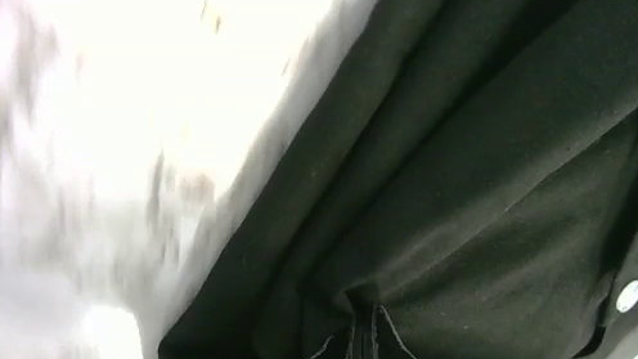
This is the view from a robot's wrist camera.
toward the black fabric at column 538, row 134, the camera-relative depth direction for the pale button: closer
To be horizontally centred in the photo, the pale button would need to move left.
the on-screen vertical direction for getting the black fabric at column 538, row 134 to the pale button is down
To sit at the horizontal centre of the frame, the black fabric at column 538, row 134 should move left.
